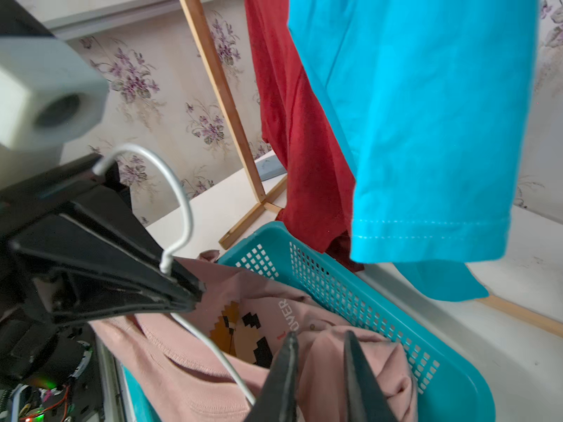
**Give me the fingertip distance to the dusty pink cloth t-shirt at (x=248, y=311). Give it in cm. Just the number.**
28.4

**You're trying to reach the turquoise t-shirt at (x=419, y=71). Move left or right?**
right

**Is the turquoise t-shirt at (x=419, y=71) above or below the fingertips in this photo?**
above

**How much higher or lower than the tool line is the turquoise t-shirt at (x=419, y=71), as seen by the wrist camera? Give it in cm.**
9.1 up

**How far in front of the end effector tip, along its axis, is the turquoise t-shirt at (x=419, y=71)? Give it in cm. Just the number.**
2.7

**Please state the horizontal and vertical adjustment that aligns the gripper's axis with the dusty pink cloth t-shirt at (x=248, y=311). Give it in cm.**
10.3 left, then 19.0 down

